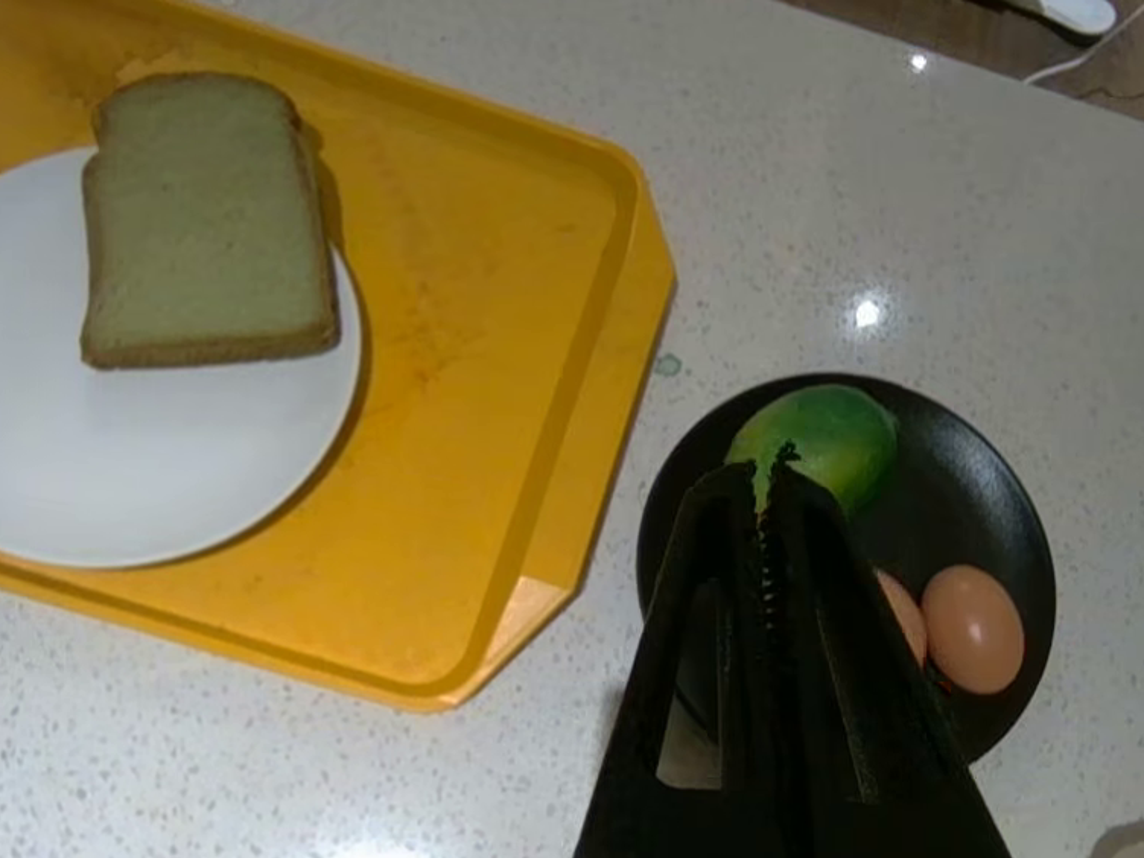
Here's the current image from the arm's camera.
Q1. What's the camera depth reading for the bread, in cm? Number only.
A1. 44.3

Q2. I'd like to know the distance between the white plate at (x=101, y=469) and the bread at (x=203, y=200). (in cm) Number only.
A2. 13.0

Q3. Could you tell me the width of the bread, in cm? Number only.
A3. 10.2

